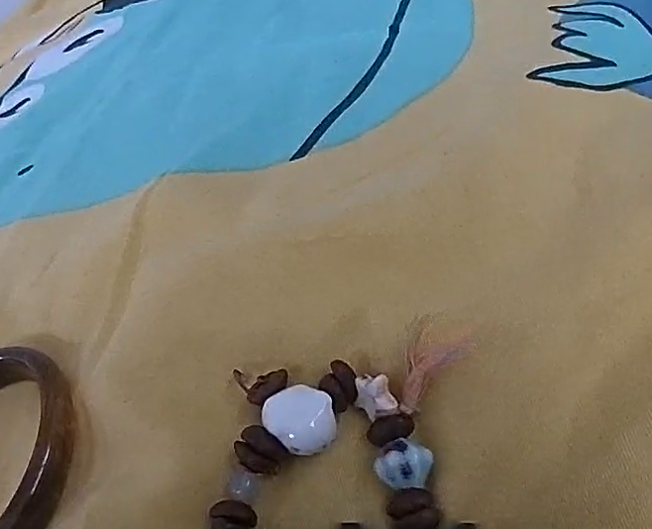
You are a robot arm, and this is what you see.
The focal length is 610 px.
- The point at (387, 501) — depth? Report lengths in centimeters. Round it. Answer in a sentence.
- It's roughly 11 centimetres from the lens.
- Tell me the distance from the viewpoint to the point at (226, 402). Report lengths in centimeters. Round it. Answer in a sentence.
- It's roughly 14 centimetres from the lens.
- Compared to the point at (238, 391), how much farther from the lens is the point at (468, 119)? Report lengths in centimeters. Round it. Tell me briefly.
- Roughly 5 centimetres farther from the camera.
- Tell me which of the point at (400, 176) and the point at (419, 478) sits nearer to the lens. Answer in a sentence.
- The point at (419, 478) is the nearer one.
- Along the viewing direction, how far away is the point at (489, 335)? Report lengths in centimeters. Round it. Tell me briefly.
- 13 centimetres.
